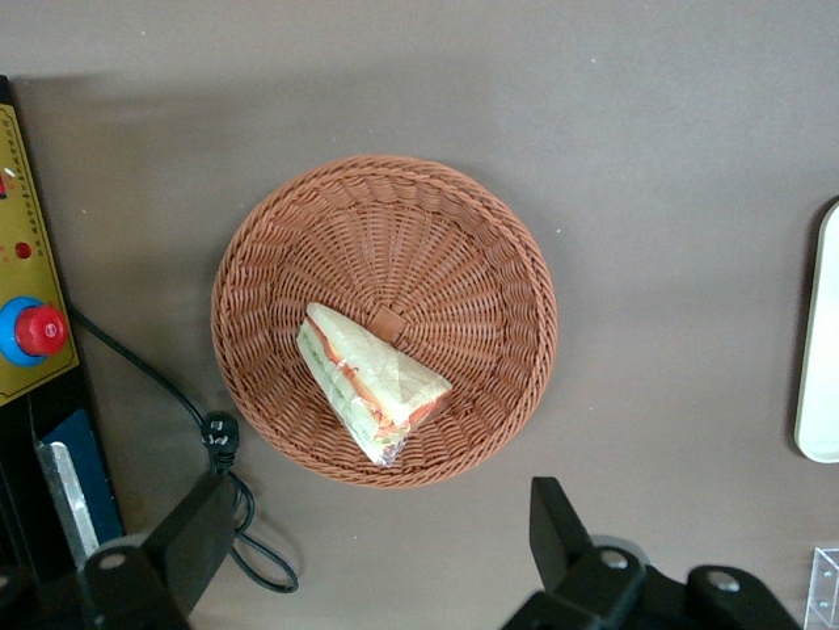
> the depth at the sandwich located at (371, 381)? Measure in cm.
39.2
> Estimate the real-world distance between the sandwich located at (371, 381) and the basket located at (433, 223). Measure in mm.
147
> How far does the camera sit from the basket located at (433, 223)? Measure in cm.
44.1
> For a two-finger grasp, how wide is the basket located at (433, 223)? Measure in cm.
29.0
